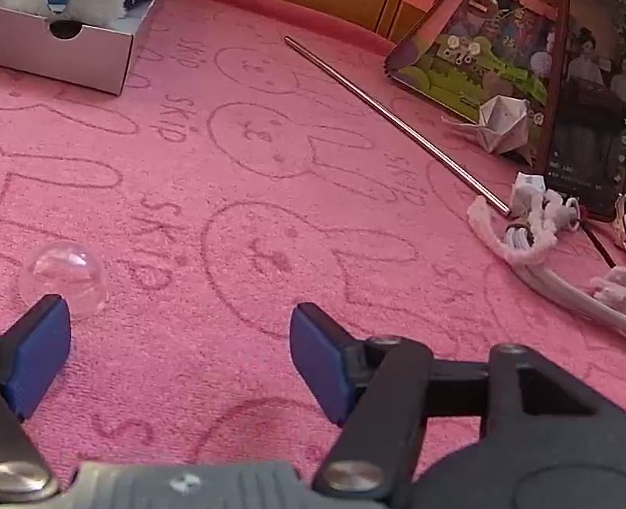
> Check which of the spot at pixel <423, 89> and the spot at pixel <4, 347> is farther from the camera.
My answer is the spot at pixel <423, 89>.
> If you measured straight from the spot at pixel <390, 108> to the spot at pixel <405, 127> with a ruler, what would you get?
I'd say 4.0 centimeters.
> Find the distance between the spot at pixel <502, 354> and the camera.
Its depth is about 9.6 centimeters.
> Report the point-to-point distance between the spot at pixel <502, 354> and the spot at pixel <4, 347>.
~8.8 centimeters
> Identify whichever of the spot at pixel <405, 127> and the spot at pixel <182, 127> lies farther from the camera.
The spot at pixel <405, 127>, I'd say.
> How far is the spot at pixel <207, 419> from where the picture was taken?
The camera is 15.7 centimeters from the spot at pixel <207, 419>.
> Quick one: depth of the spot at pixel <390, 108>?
About 41.4 centimeters from the camera.
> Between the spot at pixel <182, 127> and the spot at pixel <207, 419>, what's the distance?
I'd say 17.0 centimeters.
